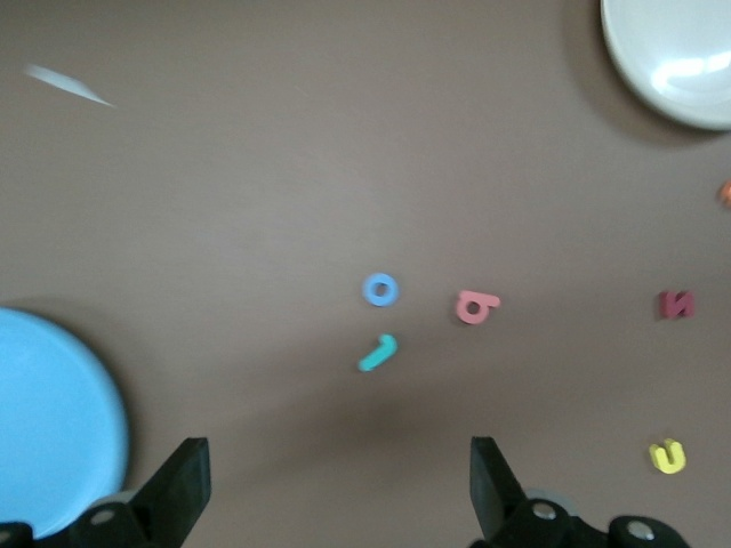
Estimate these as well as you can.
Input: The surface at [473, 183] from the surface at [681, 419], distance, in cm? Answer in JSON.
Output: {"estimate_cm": 26.5}
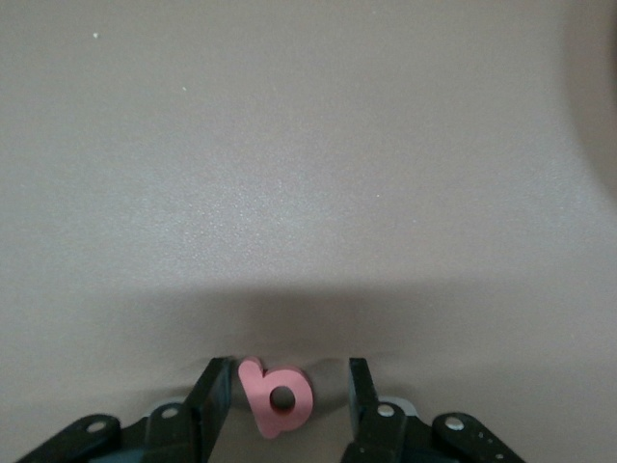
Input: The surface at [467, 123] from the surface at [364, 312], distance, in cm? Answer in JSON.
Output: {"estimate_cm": 10.1}
